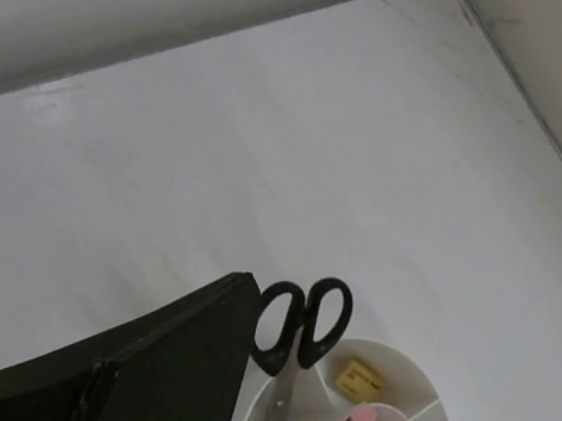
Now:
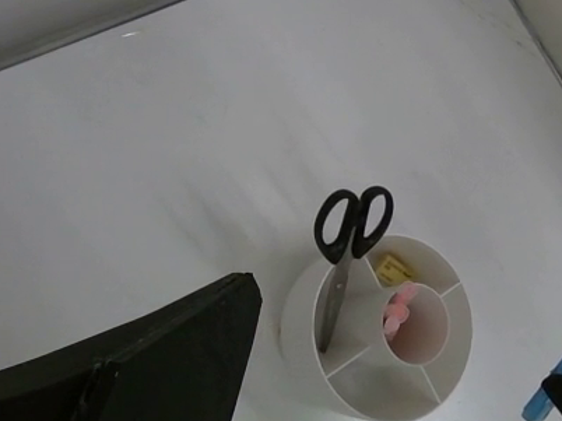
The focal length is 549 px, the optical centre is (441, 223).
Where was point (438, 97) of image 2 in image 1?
[427, 175]
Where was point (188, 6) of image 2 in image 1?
[141, 64]
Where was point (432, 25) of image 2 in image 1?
[424, 99]
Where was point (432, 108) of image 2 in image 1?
[420, 187]
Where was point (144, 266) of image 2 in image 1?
hidden
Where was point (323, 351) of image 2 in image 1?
out of view
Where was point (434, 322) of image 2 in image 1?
out of view
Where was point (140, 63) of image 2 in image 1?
[72, 124]
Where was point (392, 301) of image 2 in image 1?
out of view
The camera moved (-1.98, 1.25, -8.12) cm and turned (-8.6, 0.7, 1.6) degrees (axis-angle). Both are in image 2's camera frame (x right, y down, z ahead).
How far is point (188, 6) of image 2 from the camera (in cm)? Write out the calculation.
Match in image 1: (141, 64)
Lens distortion: small
With the camera's turn undone = (141, 64) rotated by (8.6, -0.7, -1.6) degrees = (109, -22)
Parallax in x = 109 - 188 = -79 px
Pixels from centre = 109 - 441 = -332 px
Depth = (focal length * move right - pixels from centre * move ahead) / parallax = (549 * (-1.98) - (-332) * (-8.12)) / (-79) = (-1087.02 - 2695.84) / (-79) = -3782.86 / (-79) = 47.9 cm
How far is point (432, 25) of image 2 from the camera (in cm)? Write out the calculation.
Match in image 1: (424, 99)
Lens distortion: small
With the camera's turn undone = (424, 99) rotated by (8.6, -0.7, -1.6) degrees = (412, 9)
Parallax in x = 412 - 432 = -20 px
Pixels from centre = 412 - 441 = -29 px
Depth = (focal length * move right - pixels from centre * move ahead) / parallax = (549 * (-1.98) - (-29) * (-8.12)) / (-20) = (-1087.02 - 235.48) / (-20) = -1322.5 / (-20) = 66.1 cm
